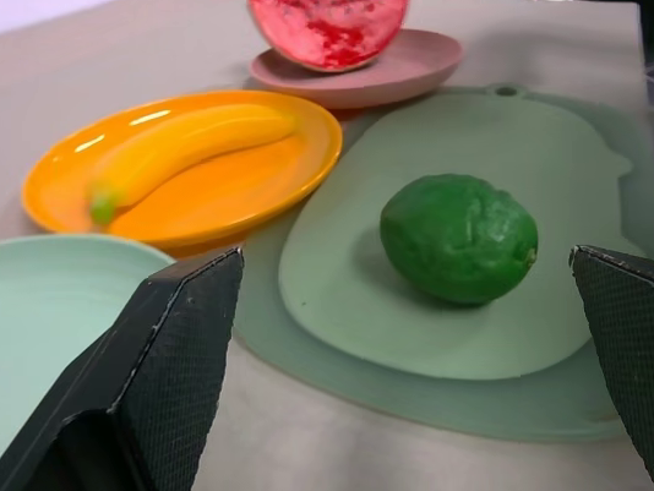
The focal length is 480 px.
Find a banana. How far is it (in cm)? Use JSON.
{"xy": [185, 140], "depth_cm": 32.0}
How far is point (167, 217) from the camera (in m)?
0.275
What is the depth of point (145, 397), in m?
0.061
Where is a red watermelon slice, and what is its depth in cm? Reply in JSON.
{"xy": [334, 26], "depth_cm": 43.8}
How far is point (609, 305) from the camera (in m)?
0.087
